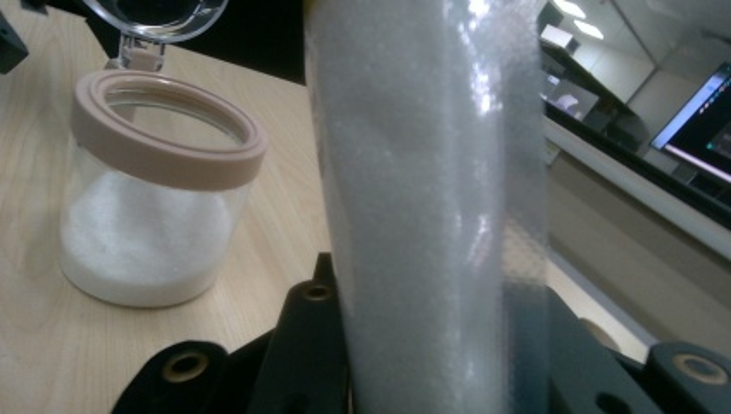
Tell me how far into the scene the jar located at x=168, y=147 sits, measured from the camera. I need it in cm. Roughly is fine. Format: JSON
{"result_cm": 14}

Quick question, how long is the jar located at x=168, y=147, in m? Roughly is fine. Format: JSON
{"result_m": 0.11}

